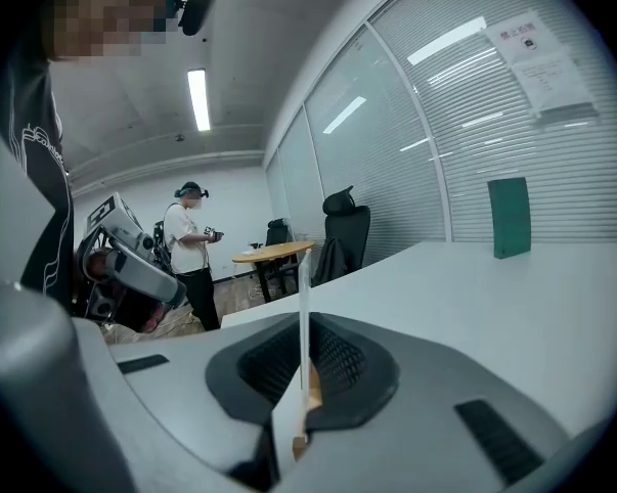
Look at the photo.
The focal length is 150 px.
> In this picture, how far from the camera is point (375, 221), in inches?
43.6 inches
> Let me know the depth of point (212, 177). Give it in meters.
3.248 meters
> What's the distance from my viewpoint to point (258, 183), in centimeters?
369.9 centimeters
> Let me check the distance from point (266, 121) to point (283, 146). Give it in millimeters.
1161 millimeters
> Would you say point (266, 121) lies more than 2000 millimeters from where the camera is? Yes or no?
yes
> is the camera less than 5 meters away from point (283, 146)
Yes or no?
yes
